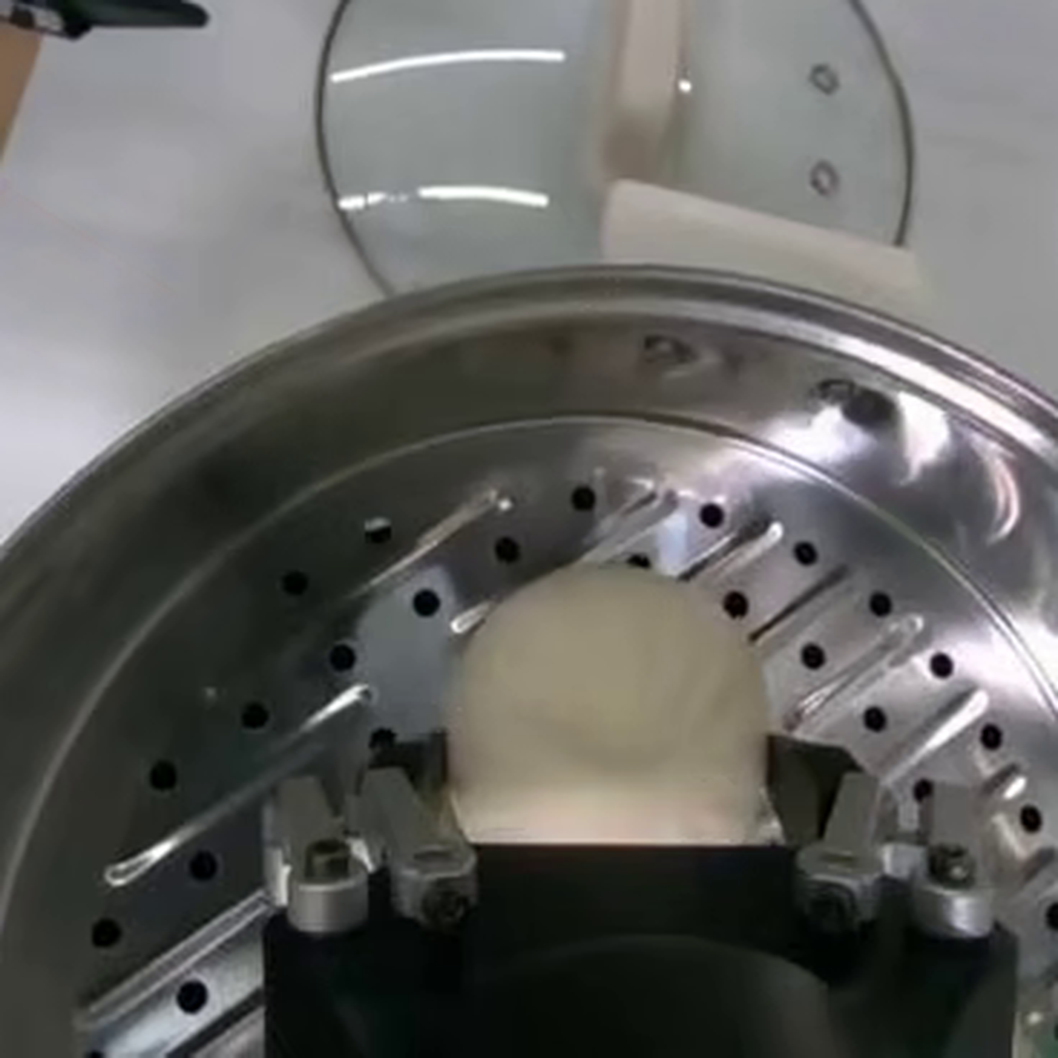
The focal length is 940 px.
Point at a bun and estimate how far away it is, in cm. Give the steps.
Position in the image: (602, 714)
Edge pixels: (447, 704), (766, 704)
Size in pixels = 766 - 447 = 319 px
Physical size ~ 8.0 cm
Depth = focal length * physical size / size in pixels = 940 * 8.0 / 319 = 23.6 cm
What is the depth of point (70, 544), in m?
0.166
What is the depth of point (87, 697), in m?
0.214
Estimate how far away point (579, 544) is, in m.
0.250
